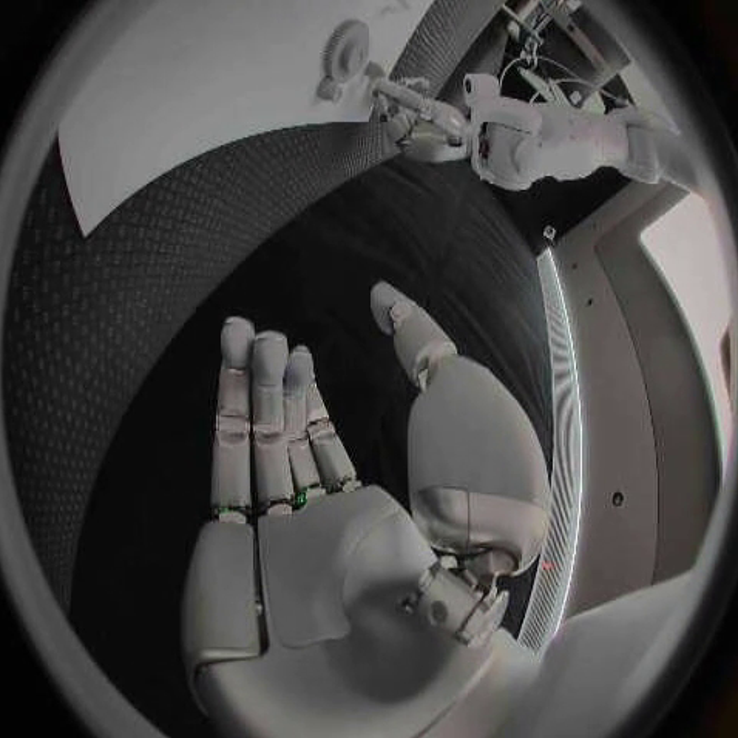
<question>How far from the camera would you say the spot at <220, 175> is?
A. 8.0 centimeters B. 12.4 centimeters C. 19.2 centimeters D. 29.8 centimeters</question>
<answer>B</answer>
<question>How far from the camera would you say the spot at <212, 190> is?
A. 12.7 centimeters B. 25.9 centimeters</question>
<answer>A</answer>
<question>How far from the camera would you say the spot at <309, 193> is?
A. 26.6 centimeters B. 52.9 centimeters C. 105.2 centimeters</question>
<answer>A</answer>
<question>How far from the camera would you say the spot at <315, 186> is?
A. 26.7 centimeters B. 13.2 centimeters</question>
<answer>A</answer>
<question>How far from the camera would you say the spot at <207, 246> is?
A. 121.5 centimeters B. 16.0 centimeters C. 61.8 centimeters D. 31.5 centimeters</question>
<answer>B</answer>
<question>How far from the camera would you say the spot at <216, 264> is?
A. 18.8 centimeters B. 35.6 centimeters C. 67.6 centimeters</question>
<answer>A</answer>
